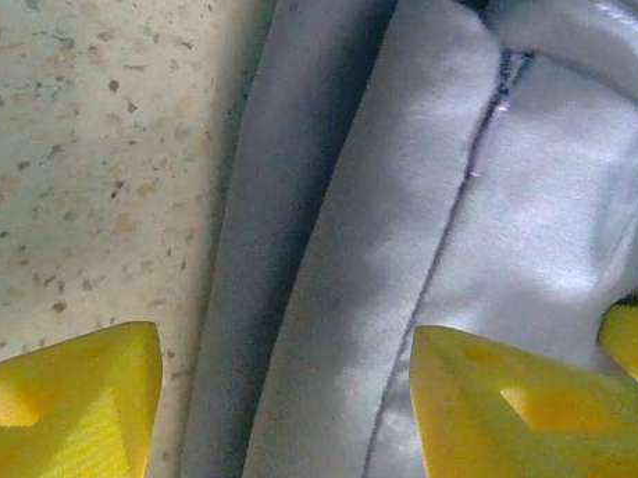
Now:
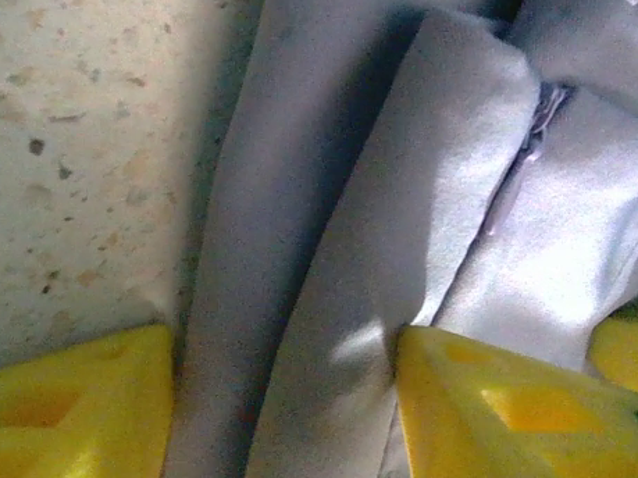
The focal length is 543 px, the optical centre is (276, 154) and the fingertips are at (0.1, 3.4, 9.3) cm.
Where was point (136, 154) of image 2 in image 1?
[184, 99]
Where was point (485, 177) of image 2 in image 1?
[463, 122]
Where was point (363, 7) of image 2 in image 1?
out of view
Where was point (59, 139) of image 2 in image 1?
[129, 82]
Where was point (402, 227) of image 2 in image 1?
[394, 164]
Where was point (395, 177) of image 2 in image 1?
[386, 122]
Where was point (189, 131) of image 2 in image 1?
[224, 85]
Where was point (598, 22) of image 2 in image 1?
[546, 2]
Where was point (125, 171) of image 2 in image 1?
[175, 111]
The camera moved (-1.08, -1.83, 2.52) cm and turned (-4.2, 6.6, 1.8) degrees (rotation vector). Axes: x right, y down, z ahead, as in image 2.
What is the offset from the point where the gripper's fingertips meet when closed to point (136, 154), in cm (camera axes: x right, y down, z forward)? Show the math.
Same point in image 1: (184, 99)
Lens distortion: small
Corrected for the turn = (184, 99) rotated by (4.2, -6.6, -1.8) degrees = (114, 60)
Parallax in y = 60 - 154 = -94 px
Pixels from centre = 60 - 154 = -94 px
Depth = (focal length * move down - pixels from centre * move ahead) / parallax = (543 * (-1.83) - (-94) * 2.52) / (-94) = (-993.69 - (-236.88)) / (-94) = -756.81 / (-94) = 8.1 cm
Right of the camera = (x - centre x) * depth / focal length = (136 - 276) * 8.1 / 543 = -2.1 cm
Down from the camera = (y - centre y) * depth / focal length = (154 - 154) * 8.1 / 543 = 0.0 cm
Offset = (right, down, depth) - fingertips = (-2.1, 0.0, 8.1) - (0.1, 3.4, 9.3) = (-2.2, -3.4, -1.2) cm
If I closed now, would that point be between the fingertips? no
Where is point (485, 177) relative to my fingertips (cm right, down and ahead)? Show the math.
Same point in image 1: (463, 122)
Lens distortion: small
Corrected for the turn = (463, 122) rotated by (4.2, -6.6, -1.8) degrees = (395, 79)
Parallax in y = 79 - 177 = -98 px
Pixels from centre = 79 - 154 = -75 px
Depth = (focal length * move down - pixels from centre * move ahead) / parallax = (543 * (-1.83) - (-75) * 2.52) / (-98) = (-993.69 - (-189)) / (-98) = -804.69 / (-98) = 8.2 cm
Right of the camera = (x - centre x) * depth / focal length = (485 - 276) * 8.2 / 543 = 3.2 cm
Down from the camera = (y - centre y) * depth / focal length = (177 - 154) * 8.2 / 543 = 0.3 cm
Offset = (right, down, depth) - fingertips = (3.2, 0.3, 8.2) - (0.1, 3.4, 9.3) = (3.1, -3.1, -1.1) cm
If I closed now, would that point be between the fingertips? no
